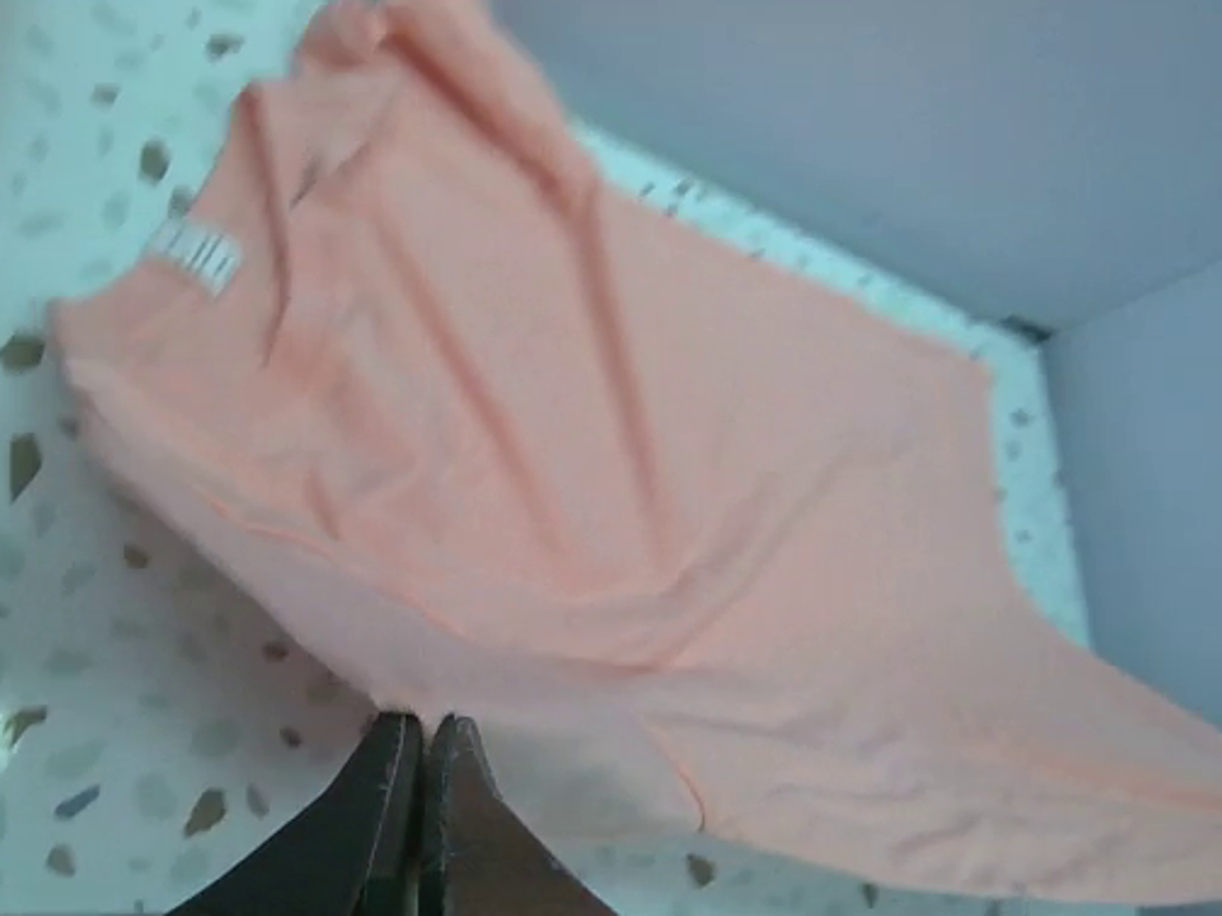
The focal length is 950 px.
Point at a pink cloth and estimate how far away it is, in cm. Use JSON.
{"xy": [586, 482], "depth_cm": 48.5}
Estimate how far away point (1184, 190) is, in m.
0.655
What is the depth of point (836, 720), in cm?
50.8
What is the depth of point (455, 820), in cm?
9.8
